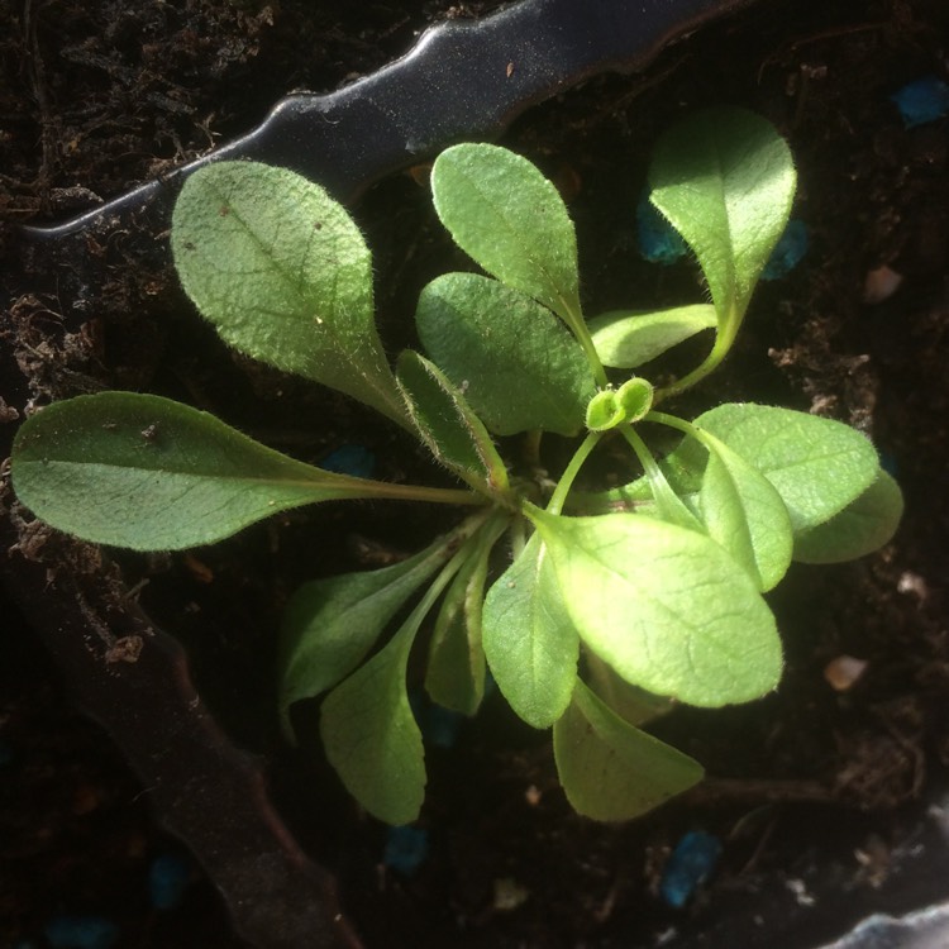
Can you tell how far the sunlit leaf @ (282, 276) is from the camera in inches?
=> 3.6 inches
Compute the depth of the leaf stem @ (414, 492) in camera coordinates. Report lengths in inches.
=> 4.0 inches
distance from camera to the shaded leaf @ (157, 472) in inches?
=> 3.6 inches
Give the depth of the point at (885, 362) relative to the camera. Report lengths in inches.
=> 4.4 inches
